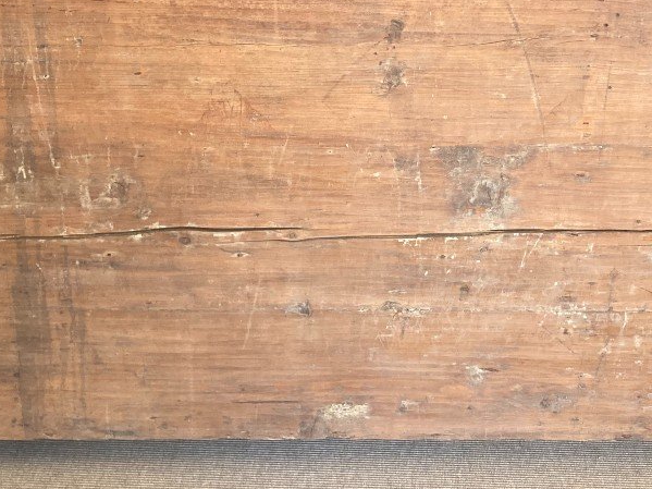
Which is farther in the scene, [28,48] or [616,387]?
[616,387]

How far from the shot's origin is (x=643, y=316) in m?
1.48

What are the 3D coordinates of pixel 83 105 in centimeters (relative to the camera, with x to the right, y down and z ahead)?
(-32, -18, 132)

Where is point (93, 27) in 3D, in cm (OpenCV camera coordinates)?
(-30, -28, 127)

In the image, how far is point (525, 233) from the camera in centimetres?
141

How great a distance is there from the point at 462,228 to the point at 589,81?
0.88ft

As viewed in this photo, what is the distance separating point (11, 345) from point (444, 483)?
2.30 ft

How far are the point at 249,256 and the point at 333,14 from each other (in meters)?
0.37

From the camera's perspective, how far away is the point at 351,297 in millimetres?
1460

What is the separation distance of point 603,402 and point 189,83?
2.59 ft

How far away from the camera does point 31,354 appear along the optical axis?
1.50 m

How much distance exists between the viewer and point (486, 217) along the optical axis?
140 centimetres

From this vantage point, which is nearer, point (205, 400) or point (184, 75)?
point (184, 75)

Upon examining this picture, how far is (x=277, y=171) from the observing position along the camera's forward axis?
1365 millimetres

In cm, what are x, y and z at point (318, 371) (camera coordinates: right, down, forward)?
(-1, 19, 151)

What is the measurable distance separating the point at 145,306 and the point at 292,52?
440mm

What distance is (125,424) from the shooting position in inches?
61.3

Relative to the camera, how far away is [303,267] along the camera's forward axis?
1437 millimetres

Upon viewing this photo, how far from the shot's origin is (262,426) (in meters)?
1.56

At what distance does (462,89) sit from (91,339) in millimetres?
649
